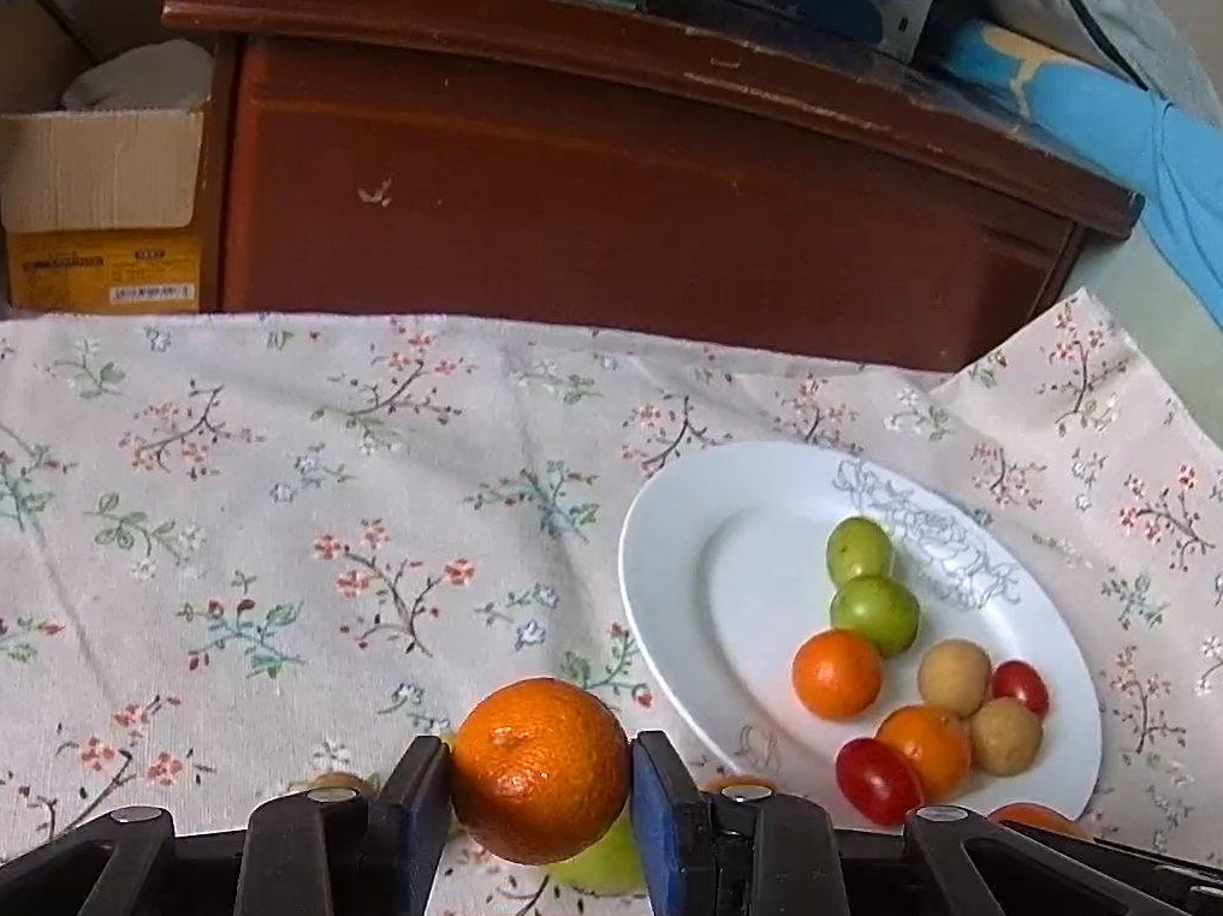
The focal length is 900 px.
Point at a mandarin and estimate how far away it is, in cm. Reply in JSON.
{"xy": [540, 768], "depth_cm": 14.4}
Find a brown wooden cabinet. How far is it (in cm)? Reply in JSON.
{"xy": [642, 191], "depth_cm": 37.3}
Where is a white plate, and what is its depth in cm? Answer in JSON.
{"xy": [672, 504], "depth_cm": 33.5}
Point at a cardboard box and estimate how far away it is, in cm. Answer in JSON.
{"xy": [101, 215], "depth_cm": 44.0}
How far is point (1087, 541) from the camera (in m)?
0.410
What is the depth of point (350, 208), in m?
0.355
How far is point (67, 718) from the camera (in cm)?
22.3
